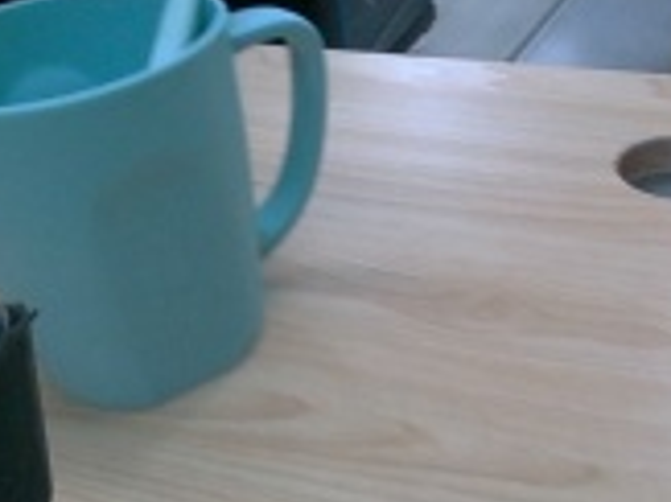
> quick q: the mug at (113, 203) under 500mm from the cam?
Yes
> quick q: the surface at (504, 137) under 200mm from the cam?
No
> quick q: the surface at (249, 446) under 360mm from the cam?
Yes
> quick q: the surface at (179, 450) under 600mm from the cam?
Yes
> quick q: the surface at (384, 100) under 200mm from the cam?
No
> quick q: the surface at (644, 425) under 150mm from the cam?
No
